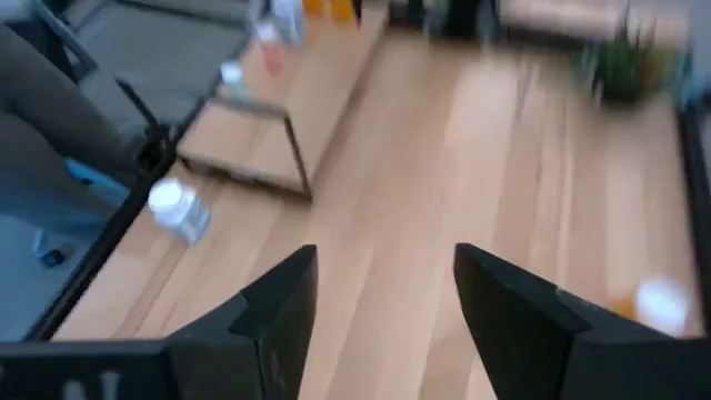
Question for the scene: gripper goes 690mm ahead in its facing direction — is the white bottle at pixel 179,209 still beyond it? no
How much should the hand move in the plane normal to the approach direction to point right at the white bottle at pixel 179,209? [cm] The gripper should go 22.1cm left and 10.6cm down.
